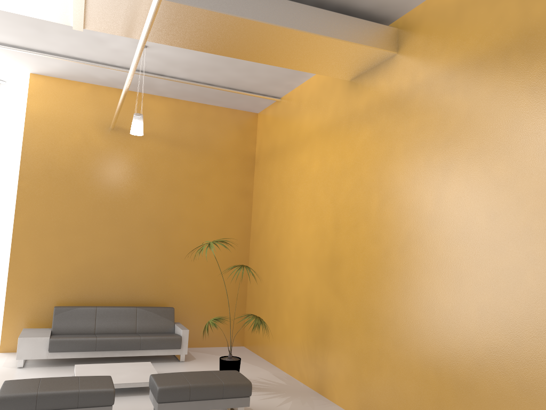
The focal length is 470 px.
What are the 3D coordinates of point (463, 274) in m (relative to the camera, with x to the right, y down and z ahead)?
(1.66, 0.60, 4.11)

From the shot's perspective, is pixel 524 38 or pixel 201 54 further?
pixel 201 54

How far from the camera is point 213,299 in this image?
874 centimetres

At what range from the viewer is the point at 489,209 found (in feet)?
12.9

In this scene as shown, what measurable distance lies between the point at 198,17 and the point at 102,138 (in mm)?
4255

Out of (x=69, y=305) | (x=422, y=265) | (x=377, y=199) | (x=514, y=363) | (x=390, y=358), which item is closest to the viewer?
(x=514, y=363)

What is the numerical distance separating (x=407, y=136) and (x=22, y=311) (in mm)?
6439

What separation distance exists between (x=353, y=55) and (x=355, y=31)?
1.10 ft

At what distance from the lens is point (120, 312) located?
773 centimetres

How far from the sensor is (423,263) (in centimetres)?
460

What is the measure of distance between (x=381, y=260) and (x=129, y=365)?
12.3 feet

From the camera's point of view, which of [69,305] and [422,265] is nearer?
[422,265]

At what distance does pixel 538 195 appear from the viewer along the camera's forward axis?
11.5 ft

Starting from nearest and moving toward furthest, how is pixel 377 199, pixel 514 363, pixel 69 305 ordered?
pixel 514 363, pixel 377 199, pixel 69 305

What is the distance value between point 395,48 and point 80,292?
242 inches

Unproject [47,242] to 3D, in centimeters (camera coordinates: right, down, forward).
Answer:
(-368, 61, 772)

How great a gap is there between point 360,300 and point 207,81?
14.3ft

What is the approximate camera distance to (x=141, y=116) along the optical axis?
6.34 metres

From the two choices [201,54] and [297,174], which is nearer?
[201,54]

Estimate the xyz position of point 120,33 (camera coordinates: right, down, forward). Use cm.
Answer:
(-162, -182, 501)

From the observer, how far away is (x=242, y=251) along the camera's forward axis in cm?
903

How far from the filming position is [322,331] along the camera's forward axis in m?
6.27

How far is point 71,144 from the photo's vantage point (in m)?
7.97
